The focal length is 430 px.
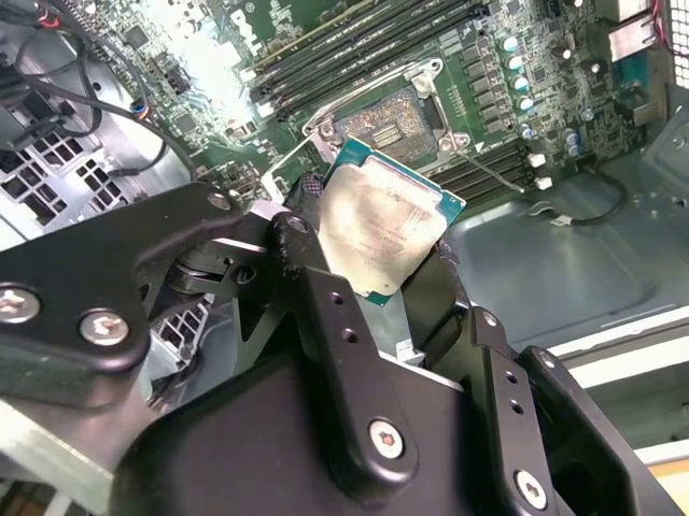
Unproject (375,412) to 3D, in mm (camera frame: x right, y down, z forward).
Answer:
(5, 24, 65)

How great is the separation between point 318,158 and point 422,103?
0.270 ft

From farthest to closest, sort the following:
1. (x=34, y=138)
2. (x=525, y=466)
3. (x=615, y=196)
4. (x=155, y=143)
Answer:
(x=155, y=143) > (x=615, y=196) > (x=34, y=138) > (x=525, y=466)

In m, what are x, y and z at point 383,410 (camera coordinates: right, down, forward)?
(0.006, 0.024, 0.066)

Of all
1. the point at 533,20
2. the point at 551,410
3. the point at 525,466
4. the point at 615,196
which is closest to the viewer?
the point at 525,466

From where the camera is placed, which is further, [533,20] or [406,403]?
[533,20]

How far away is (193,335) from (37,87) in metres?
0.20

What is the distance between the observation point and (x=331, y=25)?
25.7 cm

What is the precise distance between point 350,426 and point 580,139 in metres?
0.31

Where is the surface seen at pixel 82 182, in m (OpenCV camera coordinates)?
(-0.187, -0.053, 0.304)

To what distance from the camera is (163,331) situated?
322mm

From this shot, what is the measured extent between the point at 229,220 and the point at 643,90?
11.53 inches

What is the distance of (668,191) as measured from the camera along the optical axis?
0.786ft

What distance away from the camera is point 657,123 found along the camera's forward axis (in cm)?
27.1

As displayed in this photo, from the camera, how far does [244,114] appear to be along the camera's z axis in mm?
294

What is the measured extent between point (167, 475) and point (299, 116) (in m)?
0.27

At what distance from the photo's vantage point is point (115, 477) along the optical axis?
53 millimetres

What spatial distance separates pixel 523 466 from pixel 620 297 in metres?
0.19

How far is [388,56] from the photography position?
0.884 ft

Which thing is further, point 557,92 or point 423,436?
point 557,92

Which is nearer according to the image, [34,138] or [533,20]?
[34,138]

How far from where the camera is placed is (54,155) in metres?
0.29

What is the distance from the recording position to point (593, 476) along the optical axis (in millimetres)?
87
